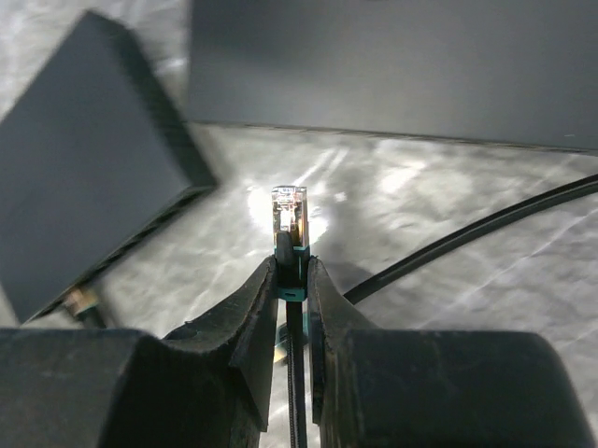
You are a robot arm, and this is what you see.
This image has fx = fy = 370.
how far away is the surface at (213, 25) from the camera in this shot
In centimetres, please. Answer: 14.7
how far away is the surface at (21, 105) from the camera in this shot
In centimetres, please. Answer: 19.5
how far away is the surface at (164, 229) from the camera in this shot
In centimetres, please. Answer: 20.1
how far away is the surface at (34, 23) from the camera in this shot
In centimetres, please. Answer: 21.9
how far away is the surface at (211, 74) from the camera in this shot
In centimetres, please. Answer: 15.0
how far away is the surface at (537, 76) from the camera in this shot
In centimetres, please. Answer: 10.9
